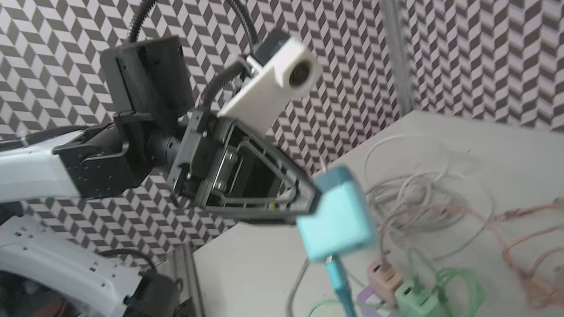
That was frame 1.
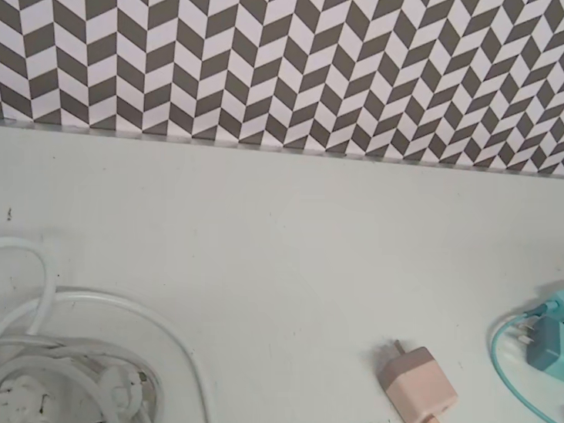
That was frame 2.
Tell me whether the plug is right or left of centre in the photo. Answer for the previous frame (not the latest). right
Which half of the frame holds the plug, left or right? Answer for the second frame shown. right
